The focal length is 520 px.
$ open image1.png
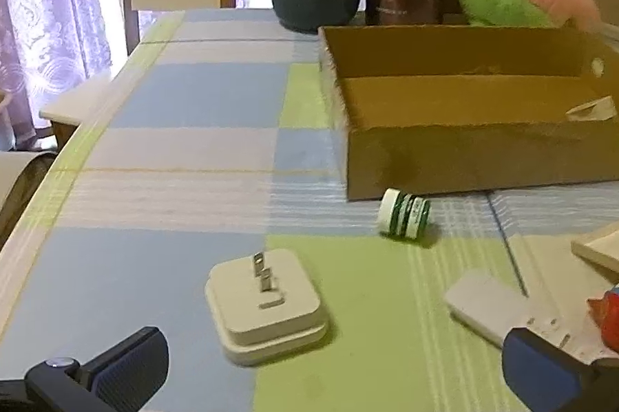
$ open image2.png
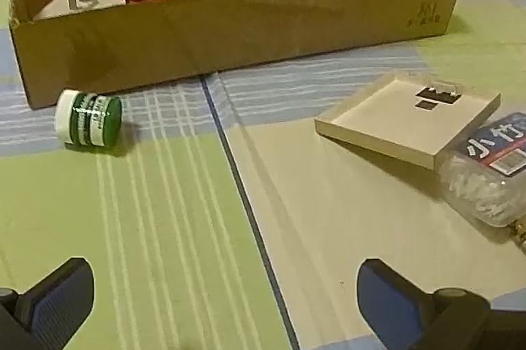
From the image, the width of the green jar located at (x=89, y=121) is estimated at 3.9 centimeters.
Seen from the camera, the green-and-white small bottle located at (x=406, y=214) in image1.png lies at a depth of 35.1 centimeters.
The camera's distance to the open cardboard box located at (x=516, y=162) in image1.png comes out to 39.0 centimeters.
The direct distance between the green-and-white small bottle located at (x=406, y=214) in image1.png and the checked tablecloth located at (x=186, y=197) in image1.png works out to 17.2 centimeters.
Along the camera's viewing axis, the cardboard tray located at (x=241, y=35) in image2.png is 33.1 centimeters out.
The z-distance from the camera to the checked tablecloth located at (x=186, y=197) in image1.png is 39.4 centimeters.
